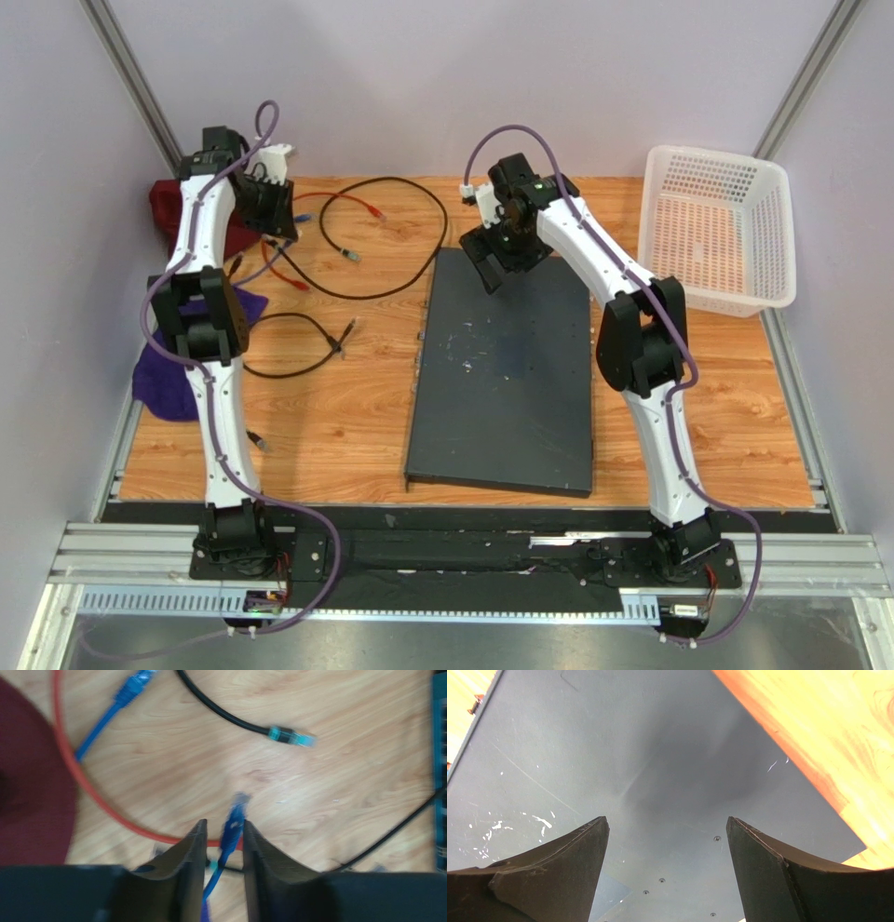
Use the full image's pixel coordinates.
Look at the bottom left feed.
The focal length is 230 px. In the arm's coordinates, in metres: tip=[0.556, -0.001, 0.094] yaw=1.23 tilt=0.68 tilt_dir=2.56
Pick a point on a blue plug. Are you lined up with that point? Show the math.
Blue plug: at (239, 803)
Where the gripper would land, going straight down: (211, 801)
Error right in the image ≈ 0.027 m
Error up in the image ≈ -0.005 m
Image right, in the arm's axes = (cos(yaw), sin(yaw)) = (cos(1.23), sin(1.23)) = (0.334, 0.942)
Image up, in the arm's axes = (-sin(yaw), cos(yaw)) = (-0.942, 0.334)
Move = error right × image right + error up × image up = 0.027 × (0.334, 0.942) + (-0.005) × (-0.942, 0.334) = (0.014, 0.024) m
New position = tip + move = (0.556, -0.001) + (0.014, 0.024) = (0.570, 0.023) m
Distance to move = √(0.014² + 0.024²) = 0.028 m
Lined up (within 0.02 m)? 0.028 ≥ 0.02, so no
